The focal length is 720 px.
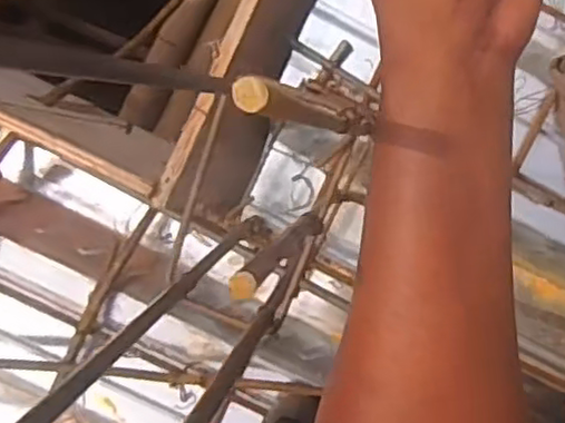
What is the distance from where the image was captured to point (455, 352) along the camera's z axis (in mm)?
288

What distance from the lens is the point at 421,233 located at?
11.61 inches

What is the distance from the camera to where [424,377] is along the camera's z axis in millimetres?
287

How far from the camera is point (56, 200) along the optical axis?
2.577 feet

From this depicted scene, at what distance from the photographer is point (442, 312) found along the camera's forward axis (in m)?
0.291

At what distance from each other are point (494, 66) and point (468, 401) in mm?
139

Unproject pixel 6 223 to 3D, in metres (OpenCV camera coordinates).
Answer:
(-0.257, 0.012, 0.755)

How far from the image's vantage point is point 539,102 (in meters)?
0.637

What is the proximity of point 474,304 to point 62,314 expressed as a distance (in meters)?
0.528

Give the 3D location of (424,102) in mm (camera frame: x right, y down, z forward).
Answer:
(58, -44, 288)

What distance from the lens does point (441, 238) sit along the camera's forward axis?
293 millimetres

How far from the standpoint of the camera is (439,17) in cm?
27.4

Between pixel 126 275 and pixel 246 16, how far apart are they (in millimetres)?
278

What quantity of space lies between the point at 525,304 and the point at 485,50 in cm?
47.1

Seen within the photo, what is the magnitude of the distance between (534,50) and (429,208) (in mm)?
458

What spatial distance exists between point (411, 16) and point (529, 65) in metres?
0.453

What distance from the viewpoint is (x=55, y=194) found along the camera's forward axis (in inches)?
31.03

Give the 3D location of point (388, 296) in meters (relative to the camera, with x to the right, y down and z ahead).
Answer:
(0.045, 0.036, 0.298)
